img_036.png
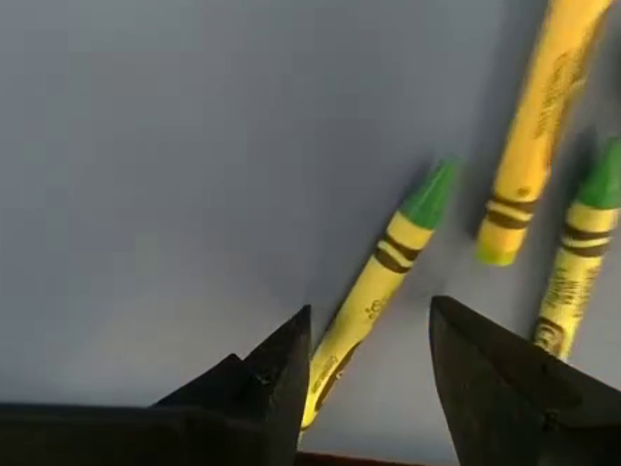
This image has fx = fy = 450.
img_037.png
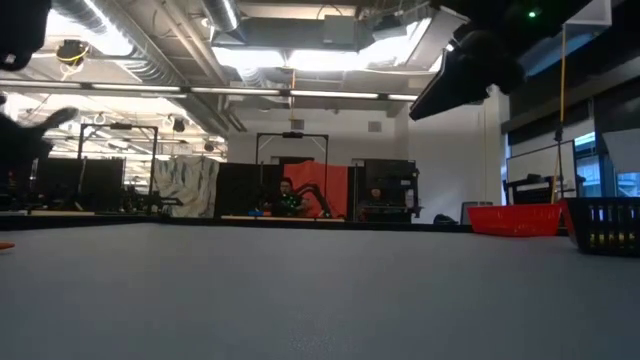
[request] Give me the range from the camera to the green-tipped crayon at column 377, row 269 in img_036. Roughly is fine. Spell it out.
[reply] ten centimetres
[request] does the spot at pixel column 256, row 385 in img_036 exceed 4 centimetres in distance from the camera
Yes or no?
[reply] yes
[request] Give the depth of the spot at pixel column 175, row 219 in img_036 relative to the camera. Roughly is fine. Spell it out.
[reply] ten centimetres
